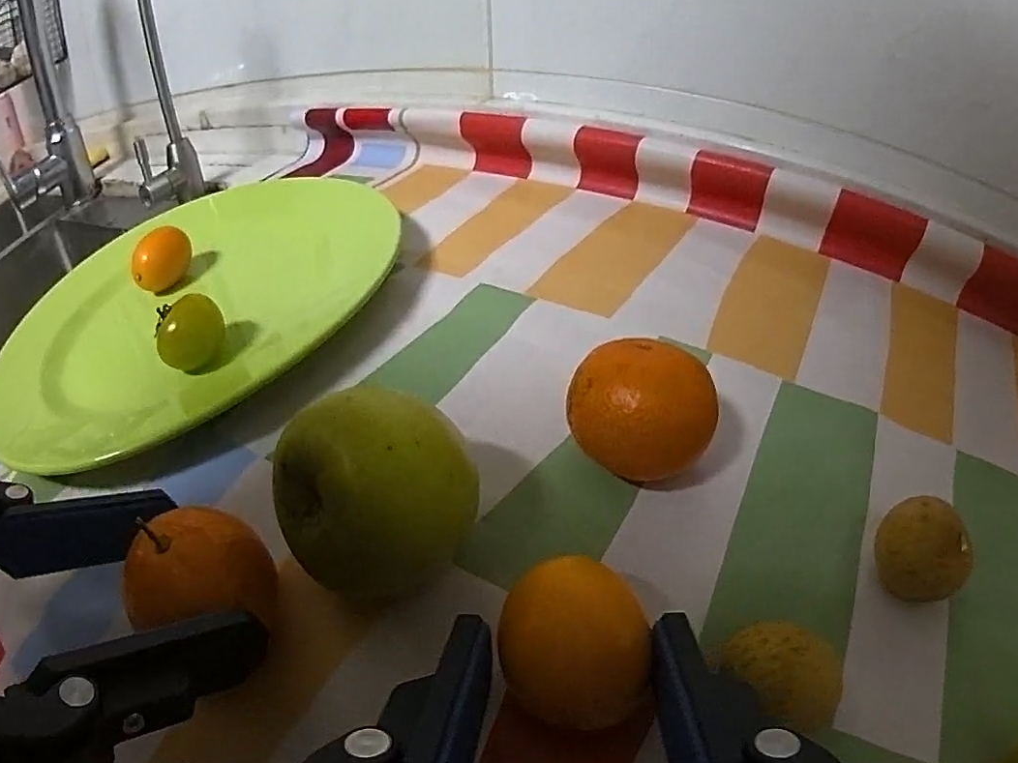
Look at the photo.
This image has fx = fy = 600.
bigger irl out of the smooth orange near column 639, row 400 and the small yellow-green fruit near column 924, row 557: the smooth orange
Left/right direction to push the small yellow-green fruit near column 924, row 557 to the smooth orange near column 639, row 400: left.
Pushing the lime-green plate near column 79, row 392 to the small yellow-green fruit near column 924, row 557 moves it, in depth from the camera, closer
Left/right direction to push the smooth orange near column 639, row 400 to the lime-green plate near column 79, row 392: left.
For the smooth orange near column 639, row 400 versus the small yellow-green fruit near column 924, row 557 in the camera frame, the vertical direction is up.
the on-screen vertical direction for getting the small yellow-green fruit near column 924, row 557 to the lime-green plate near column 79, row 392 is up
